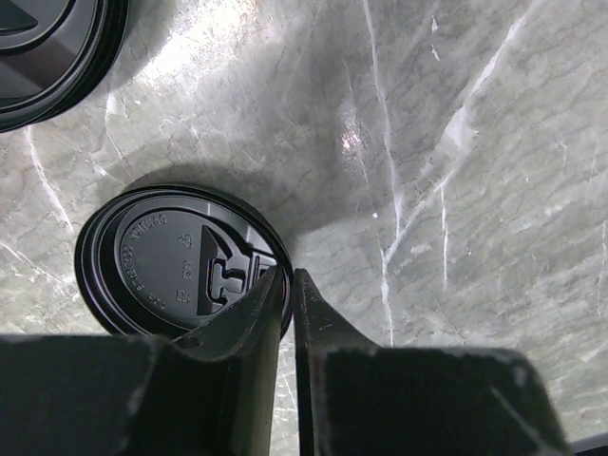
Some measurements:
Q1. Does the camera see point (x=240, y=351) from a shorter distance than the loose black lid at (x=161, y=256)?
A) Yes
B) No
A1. A

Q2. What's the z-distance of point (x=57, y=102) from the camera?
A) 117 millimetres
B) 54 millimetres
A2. A

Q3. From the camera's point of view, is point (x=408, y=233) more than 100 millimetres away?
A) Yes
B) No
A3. A

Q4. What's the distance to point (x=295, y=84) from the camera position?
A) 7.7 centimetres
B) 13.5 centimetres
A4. B

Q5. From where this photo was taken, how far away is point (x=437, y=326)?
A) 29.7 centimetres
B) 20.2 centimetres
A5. B

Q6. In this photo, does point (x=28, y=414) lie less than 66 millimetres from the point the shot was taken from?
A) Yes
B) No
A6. A

